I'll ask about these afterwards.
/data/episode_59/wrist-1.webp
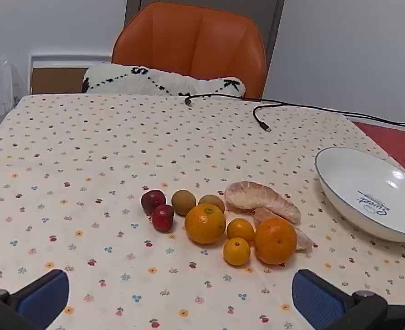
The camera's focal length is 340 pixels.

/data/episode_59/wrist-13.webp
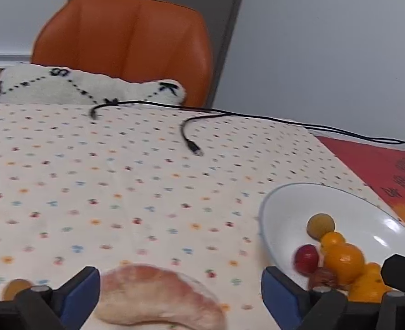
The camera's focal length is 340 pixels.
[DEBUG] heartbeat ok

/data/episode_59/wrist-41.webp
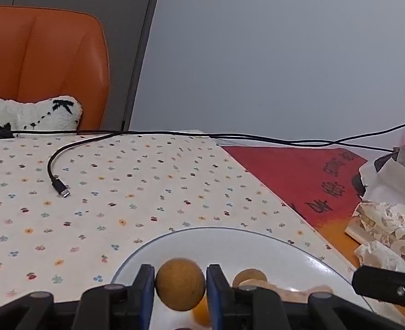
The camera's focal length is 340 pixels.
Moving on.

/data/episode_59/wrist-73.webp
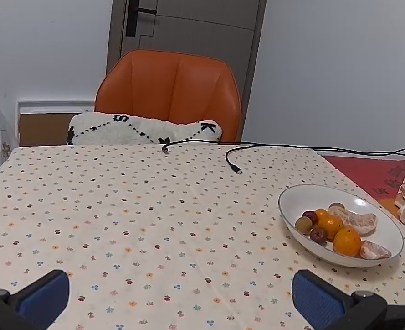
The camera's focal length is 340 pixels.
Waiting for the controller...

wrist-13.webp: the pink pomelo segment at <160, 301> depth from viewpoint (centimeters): 19.7
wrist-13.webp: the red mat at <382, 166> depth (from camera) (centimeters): 60.2
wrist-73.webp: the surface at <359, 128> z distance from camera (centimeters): 124.6
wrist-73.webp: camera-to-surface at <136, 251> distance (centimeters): 38.6
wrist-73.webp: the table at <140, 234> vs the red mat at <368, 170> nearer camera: table
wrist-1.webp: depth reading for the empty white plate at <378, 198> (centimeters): 44.3
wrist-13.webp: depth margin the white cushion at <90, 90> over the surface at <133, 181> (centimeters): 42.2
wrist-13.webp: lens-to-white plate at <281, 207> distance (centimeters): 30.5
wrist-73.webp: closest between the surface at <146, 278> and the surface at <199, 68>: surface at <146, 278>
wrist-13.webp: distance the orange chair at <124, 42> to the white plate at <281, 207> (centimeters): 71.3
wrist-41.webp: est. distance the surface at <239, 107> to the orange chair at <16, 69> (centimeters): 73.4
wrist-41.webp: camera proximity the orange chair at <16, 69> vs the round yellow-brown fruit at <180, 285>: round yellow-brown fruit
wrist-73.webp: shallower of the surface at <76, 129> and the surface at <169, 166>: surface at <169, 166>
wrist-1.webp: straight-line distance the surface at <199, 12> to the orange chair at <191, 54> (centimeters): 15.0
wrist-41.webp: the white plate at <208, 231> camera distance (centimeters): 26.8
